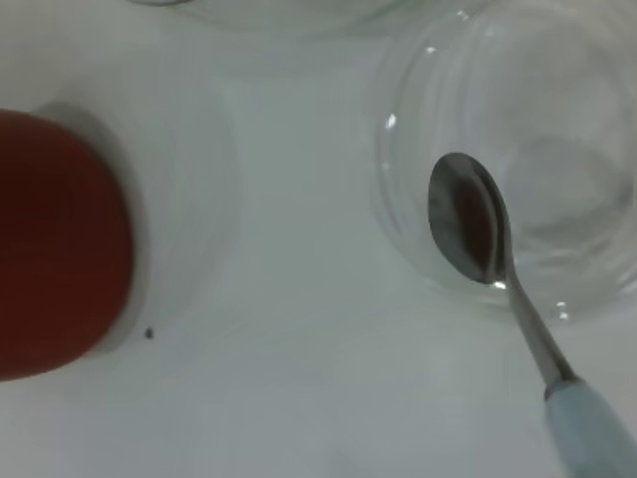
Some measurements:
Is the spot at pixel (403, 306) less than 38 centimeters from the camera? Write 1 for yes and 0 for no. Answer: 1
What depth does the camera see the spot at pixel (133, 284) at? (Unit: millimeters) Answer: 345
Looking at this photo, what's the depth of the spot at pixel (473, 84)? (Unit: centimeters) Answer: 25.7
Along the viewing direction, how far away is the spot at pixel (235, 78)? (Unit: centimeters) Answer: 30.7
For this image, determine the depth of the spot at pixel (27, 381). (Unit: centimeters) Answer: 39.1
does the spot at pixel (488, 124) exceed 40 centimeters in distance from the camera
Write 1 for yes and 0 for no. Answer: 0
